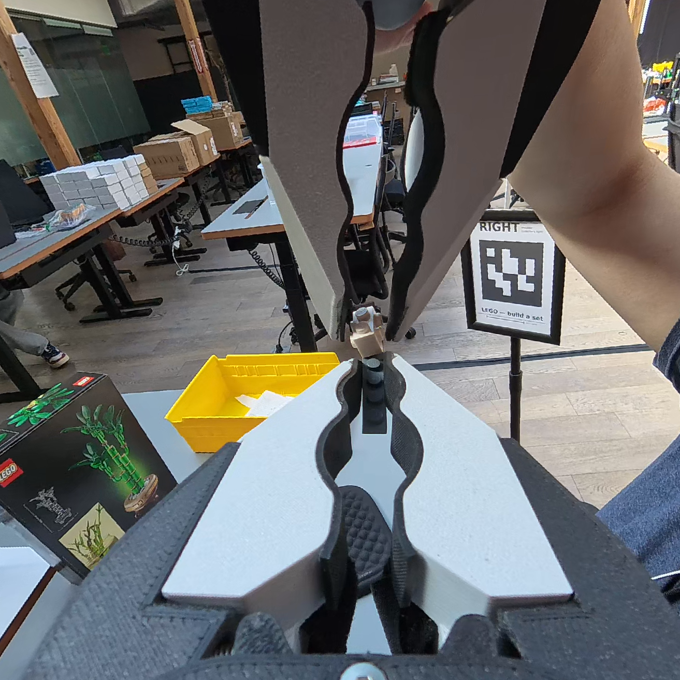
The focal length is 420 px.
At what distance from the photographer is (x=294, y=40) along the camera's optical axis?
0.11 meters

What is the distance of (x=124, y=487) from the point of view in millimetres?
637

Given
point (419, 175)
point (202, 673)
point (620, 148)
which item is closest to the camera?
point (202, 673)

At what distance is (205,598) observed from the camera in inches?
2.41

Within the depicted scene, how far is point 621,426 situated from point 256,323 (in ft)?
7.78

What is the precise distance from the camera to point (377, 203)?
2.00 m

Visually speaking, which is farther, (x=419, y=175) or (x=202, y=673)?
(x=419, y=175)

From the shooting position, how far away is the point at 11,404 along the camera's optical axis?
2628 mm

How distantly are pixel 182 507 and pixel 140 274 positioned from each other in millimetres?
4825

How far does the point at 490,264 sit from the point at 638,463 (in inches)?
43.66

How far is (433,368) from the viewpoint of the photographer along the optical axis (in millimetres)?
2226

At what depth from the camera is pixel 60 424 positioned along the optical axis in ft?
1.84

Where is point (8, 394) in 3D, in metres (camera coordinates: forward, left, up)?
(2.649, 1.946, -0.358)

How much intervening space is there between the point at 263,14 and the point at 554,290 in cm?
93.6

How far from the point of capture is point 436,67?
113mm

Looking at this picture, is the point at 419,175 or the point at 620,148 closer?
the point at 419,175

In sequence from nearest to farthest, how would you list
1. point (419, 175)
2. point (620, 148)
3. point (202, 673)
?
1. point (202, 673)
2. point (419, 175)
3. point (620, 148)

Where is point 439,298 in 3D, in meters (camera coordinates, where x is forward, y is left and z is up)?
(2.931, -0.718, 0.266)

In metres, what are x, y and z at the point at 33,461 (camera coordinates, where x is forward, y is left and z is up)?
(0.530, 0.370, -0.154)

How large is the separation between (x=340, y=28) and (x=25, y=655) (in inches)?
30.52

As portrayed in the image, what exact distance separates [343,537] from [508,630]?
0.03 m

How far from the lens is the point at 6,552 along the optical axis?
2.268ft
